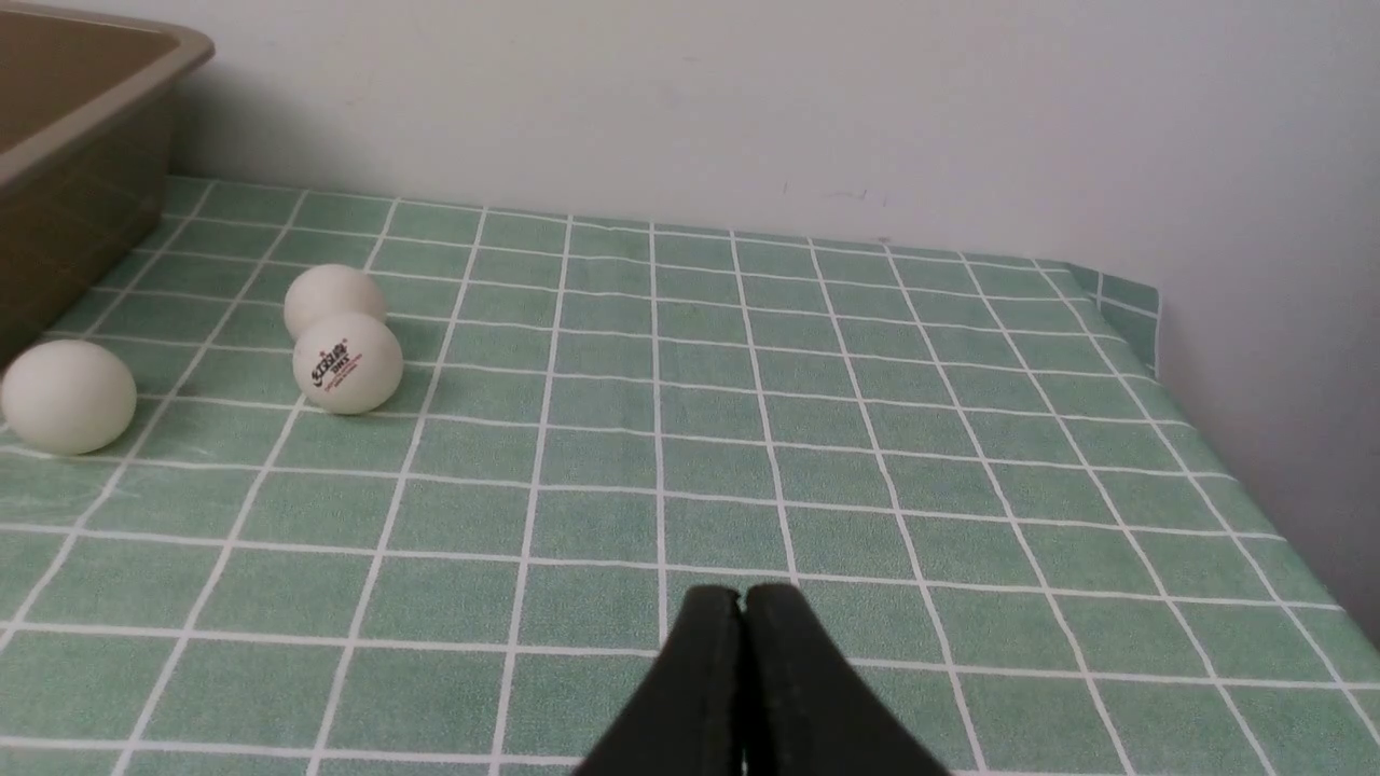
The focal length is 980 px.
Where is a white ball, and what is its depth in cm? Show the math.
Pixel: (69, 380)
Edges: (68, 340), (68, 454)
Size in the image = 454 − 340 = 114 px
Actual size ≈ 3.9 cm
Distance from the camera = focal length × actual size / size in the image = 980 × 3.9 / 114 = 33.5 cm
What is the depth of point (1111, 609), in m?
0.353
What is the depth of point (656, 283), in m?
0.512
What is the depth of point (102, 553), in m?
0.310
